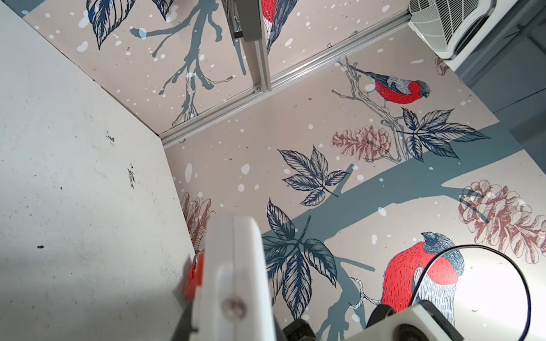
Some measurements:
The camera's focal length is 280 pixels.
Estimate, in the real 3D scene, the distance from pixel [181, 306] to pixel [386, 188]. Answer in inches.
About 24.8 in
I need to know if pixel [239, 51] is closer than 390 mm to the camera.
No
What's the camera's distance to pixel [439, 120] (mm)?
About 904 mm
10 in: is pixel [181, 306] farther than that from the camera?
Yes
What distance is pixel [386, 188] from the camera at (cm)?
About 86.9 cm
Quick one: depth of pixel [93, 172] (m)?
About 0.436 m
